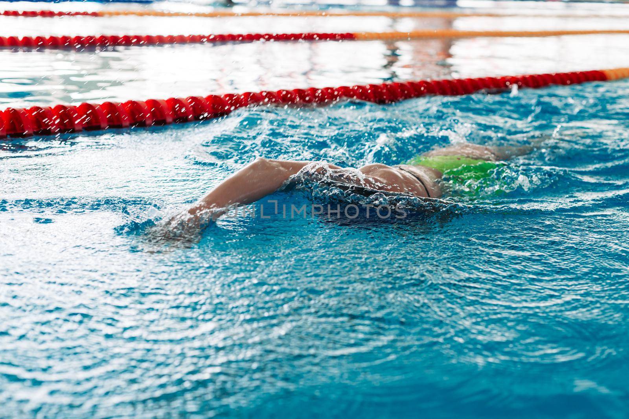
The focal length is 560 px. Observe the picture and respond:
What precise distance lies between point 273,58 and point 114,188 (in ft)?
14.5

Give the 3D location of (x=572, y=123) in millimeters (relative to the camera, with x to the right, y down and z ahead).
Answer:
(2077, -691, 4477)

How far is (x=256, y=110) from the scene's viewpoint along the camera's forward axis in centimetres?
413

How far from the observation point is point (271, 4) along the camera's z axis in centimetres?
1366

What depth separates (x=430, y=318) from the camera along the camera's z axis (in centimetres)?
171

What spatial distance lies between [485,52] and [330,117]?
4.81 meters

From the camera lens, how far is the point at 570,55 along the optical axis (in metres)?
8.13

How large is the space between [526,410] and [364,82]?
4.52 m

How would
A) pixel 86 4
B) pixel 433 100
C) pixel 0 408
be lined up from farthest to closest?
pixel 86 4, pixel 433 100, pixel 0 408

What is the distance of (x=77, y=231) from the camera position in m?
2.14

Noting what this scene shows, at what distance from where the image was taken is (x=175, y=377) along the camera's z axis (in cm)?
140

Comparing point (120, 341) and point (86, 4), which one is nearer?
point (120, 341)

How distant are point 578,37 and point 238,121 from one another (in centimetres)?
881

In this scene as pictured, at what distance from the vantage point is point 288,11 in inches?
488

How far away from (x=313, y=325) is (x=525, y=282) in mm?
824

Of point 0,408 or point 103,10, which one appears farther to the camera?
point 103,10

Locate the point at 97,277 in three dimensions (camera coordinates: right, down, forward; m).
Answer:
(-0.71, 0.22, 1.82)

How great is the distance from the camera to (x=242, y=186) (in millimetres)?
2018

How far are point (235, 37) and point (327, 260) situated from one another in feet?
21.6

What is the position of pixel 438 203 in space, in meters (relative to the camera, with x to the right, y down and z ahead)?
(0.55, -0.03, 2.45)

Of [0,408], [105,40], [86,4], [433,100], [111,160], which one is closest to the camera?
[0,408]

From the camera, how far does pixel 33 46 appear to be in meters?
6.47

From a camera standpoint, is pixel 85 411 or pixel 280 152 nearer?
pixel 85 411
